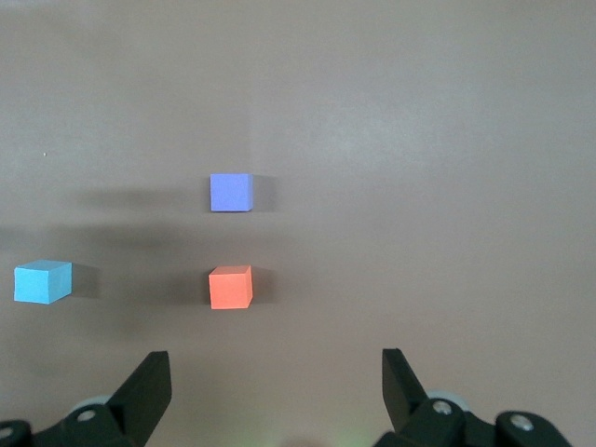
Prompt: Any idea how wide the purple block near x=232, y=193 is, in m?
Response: Looks like 0.069 meters.

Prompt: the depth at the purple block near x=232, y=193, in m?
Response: It's roughly 0.583 meters from the lens.

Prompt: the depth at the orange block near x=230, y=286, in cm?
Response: I'd say 60.5 centimeters.

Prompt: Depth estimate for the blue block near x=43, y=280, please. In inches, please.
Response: Somewhere near 24.0 inches.

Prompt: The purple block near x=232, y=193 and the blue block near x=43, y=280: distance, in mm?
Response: Approximately 362 millimeters.

